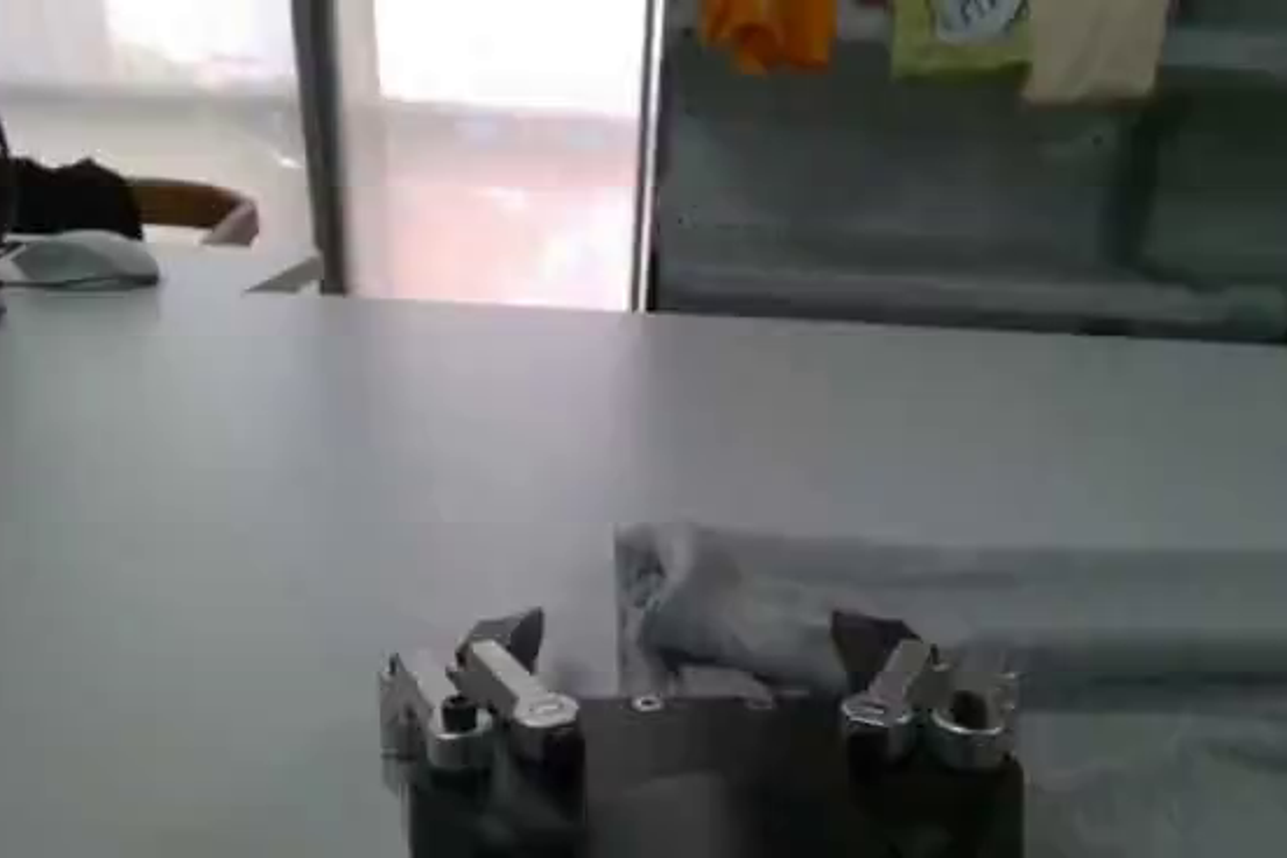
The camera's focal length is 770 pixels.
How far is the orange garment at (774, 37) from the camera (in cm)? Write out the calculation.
Real span ~ 17.3 cm
Edges: (702, 37), (833, 37)
Span in the image = 833 - 702 = 131 px
Depth = focal length * real span / span in the image = 770 * 17.3 / 131 = 101.7 cm
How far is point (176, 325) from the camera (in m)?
0.543
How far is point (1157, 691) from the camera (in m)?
0.246
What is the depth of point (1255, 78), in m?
1.142
